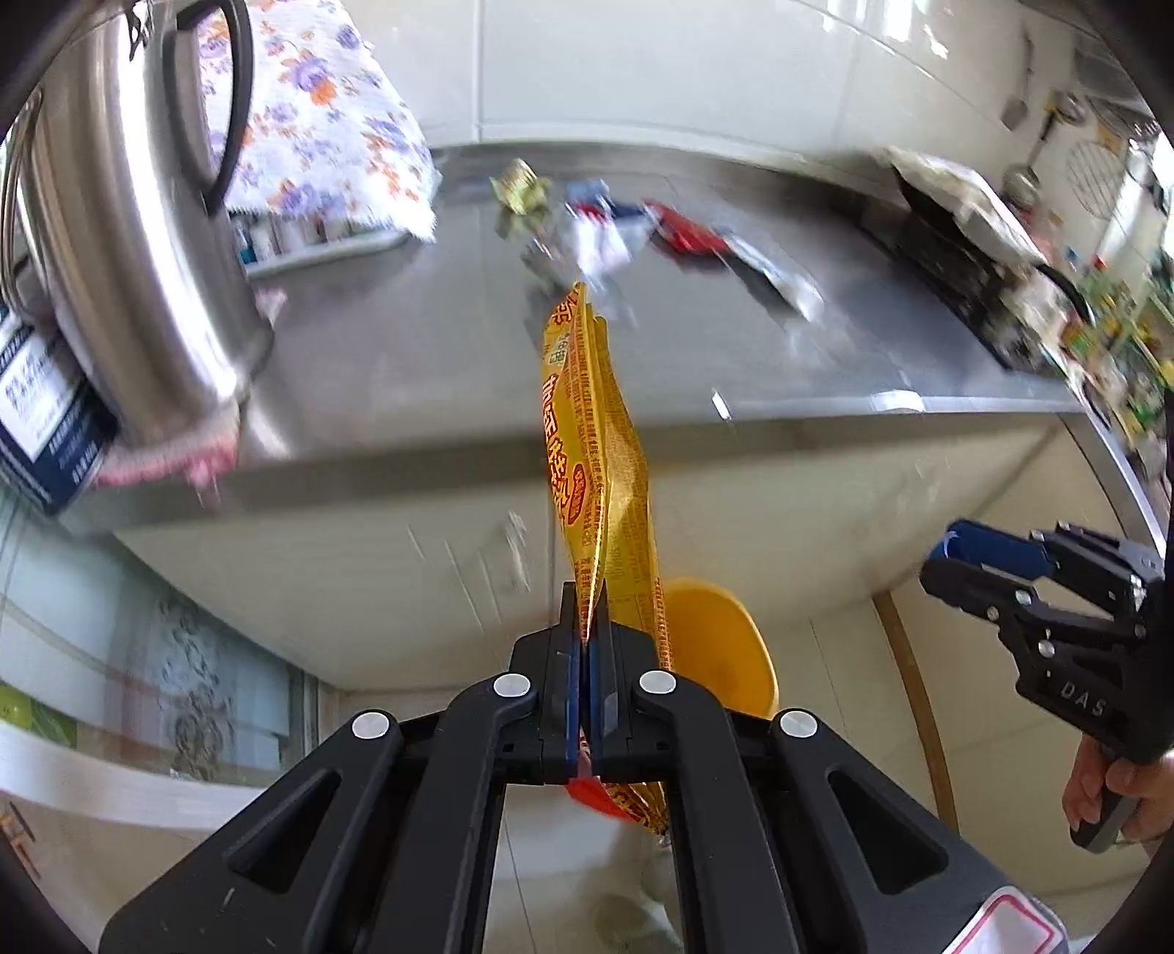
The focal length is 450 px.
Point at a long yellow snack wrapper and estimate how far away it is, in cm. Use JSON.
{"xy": [596, 465], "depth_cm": 12.3}
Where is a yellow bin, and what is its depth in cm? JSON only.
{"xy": [719, 650], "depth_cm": 53.1}
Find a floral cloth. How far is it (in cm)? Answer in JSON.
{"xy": [336, 147], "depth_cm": 29.9}
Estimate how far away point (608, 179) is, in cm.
52.9
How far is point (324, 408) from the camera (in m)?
0.233
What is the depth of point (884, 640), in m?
0.924
